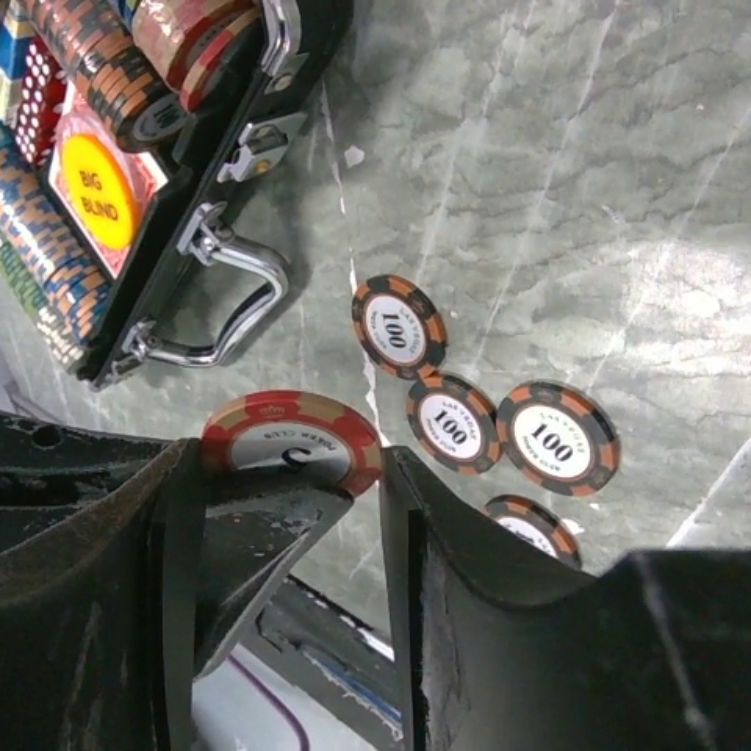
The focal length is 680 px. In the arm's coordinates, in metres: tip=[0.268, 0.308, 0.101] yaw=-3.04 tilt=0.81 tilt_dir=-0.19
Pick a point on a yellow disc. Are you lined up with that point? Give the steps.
Yellow disc: at (97, 180)
Going straight down, the gripper lands at: (297, 457)
Error right in the image: about -0.172 m
Error up in the image: about 0.000 m
Image right, in the arm's axes = (cos(yaw), sin(yaw)) = (cos(-3.04), sin(-3.04)) = (-0.995, -0.101)
Image up, in the arm's axes = (-sin(yaw), cos(yaw)) = (0.101, -0.995)
Move = error right * image right + error up * image up = -0.172 * (-0.995, -0.101) + 0.000 * (0.101, -0.995) = (0.171, 0.017) m
New position = tip + move = (0.268, 0.308) + (0.171, 0.017) = (0.439, 0.325) m
Distance to move = sqrt(0.171^2 + 0.017^2) = 0.172 m
Lined up (within 0.02 m)? 0.172 >= 0.02, so no
